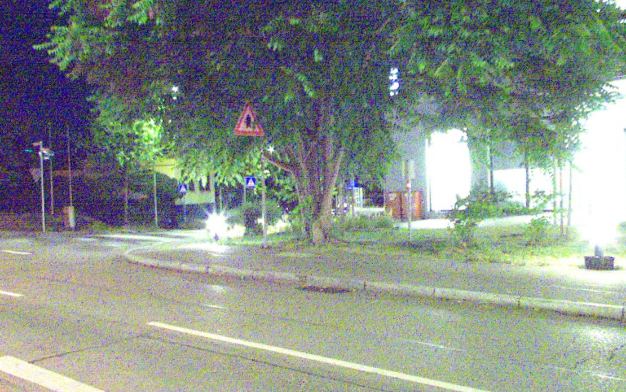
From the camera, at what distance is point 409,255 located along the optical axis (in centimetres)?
1113

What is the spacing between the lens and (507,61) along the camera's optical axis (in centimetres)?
825

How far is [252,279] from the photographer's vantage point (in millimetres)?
9656

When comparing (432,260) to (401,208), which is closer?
(432,260)

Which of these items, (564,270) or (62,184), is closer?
(564,270)

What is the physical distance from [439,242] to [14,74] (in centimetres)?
2634

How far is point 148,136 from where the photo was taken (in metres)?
32.4

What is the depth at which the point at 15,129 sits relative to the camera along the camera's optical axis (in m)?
30.1

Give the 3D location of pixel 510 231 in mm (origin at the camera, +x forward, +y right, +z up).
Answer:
(15356, 5214, -914)

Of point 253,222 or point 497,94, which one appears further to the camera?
point 253,222

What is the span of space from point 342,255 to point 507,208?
3.49 meters

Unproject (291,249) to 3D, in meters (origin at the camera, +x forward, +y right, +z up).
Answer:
(12.32, -0.49, -1.13)

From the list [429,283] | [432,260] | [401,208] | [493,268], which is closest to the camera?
[429,283]

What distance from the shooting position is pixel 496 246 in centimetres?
1159

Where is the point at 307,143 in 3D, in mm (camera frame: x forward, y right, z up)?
(13255, -155, 1204)

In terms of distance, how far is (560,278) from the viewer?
811cm

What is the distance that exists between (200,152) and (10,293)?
265 inches

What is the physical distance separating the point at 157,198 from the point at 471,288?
33.3 m

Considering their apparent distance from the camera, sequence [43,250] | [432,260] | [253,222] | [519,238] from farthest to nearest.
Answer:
1. [253,222]
2. [43,250]
3. [519,238]
4. [432,260]

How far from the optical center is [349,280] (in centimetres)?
862

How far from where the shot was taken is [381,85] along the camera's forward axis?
1058cm

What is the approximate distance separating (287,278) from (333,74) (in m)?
3.50

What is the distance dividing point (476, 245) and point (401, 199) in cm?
1349
